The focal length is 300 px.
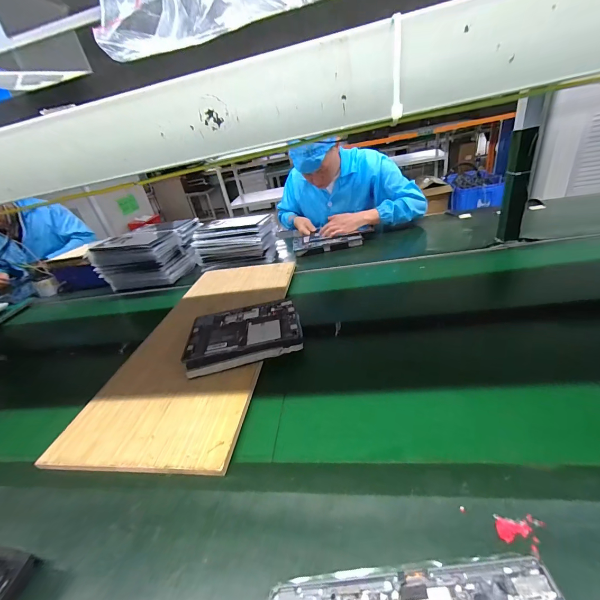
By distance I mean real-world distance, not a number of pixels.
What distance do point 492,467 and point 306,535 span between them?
9.82 inches

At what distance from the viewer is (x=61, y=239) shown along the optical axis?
5.154ft

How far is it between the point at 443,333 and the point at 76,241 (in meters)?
1.894

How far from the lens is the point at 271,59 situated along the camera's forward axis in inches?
7.21

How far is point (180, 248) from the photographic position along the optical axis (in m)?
1.148

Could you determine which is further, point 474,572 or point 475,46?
point 474,572

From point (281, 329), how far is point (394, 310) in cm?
41.1

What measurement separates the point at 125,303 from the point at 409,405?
1.194m

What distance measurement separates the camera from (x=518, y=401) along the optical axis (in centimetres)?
45.8

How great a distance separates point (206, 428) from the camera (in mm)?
498

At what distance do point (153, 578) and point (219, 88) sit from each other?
20.33 inches

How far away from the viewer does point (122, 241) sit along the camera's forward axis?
3.489ft

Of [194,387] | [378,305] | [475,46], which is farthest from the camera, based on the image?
[378,305]

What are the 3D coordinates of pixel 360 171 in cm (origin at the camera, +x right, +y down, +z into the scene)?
(23.6, -50.7, 116.8)

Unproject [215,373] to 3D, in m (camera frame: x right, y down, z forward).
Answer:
(-0.170, 0.148, 0.597)

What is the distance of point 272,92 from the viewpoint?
0.193 m

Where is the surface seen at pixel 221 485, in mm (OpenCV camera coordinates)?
(-114, 268, 430)

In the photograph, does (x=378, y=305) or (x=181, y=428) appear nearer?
(x=181, y=428)

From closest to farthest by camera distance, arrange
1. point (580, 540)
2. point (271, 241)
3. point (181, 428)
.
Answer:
point (580, 540) < point (181, 428) < point (271, 241)

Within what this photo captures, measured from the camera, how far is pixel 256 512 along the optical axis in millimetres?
391

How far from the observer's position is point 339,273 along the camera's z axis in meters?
0.927

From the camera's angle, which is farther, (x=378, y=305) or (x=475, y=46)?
(x=378, y=305)

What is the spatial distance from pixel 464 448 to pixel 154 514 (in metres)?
0.457
